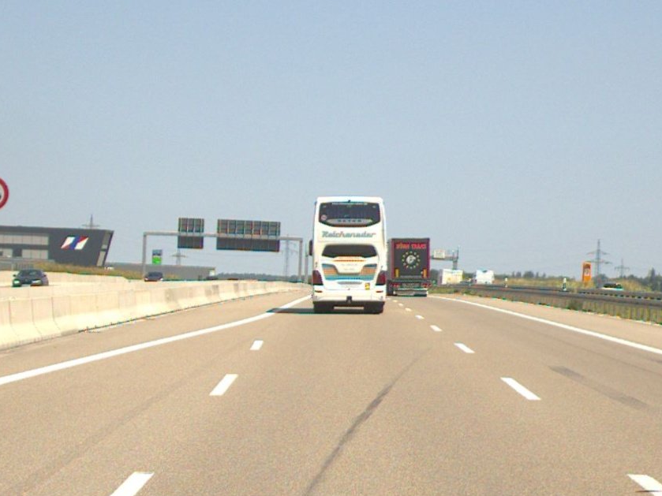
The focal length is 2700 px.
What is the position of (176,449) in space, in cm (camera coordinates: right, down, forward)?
(-126, 162, 2198)

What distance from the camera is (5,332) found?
149 feet

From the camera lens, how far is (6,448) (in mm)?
21788

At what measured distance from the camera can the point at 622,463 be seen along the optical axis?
69.0 ft

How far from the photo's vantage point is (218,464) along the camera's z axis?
66.3 ft

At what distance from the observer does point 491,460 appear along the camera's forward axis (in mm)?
20882

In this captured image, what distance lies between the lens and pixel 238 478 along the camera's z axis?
63.0 ft

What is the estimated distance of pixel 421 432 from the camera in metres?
24.4

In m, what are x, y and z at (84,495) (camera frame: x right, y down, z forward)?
(-1.59, 1.59, 17.43)

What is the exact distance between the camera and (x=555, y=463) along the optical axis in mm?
20609

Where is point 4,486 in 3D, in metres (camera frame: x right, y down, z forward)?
(-2.18, 1.59, 18.08)

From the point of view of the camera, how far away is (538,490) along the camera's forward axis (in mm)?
18235

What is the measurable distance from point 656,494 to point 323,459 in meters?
3.74
